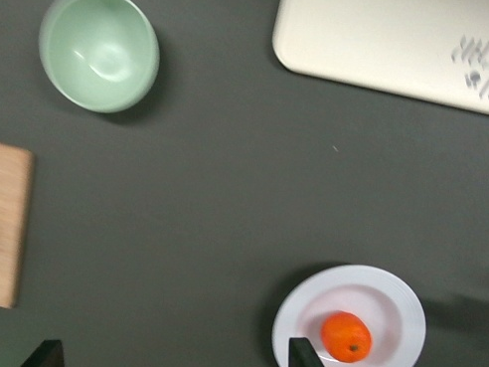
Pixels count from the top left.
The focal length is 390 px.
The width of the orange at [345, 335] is 64 mm.
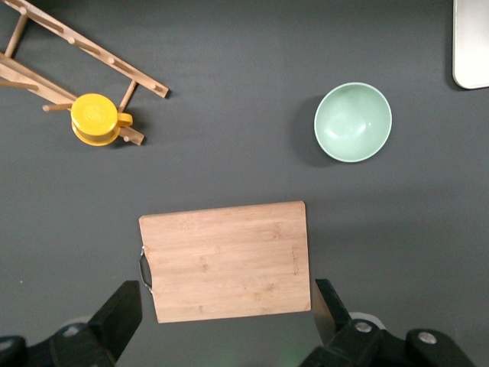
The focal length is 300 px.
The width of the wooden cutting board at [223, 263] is 324 mm.
